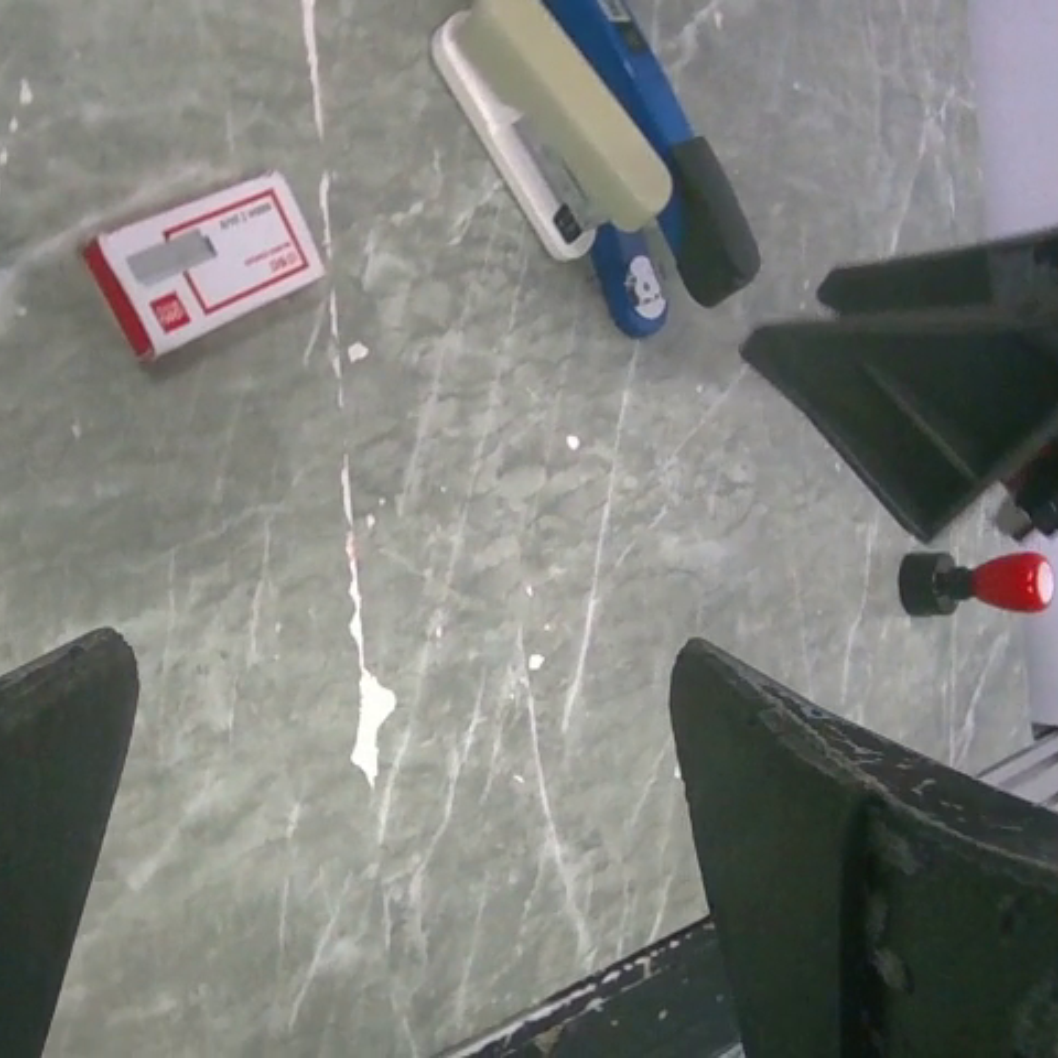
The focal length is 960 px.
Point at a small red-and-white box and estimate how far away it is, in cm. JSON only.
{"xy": [214, 258], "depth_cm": 28.9}
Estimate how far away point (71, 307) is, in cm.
27.6
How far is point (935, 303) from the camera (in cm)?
30.6
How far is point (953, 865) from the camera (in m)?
0.068
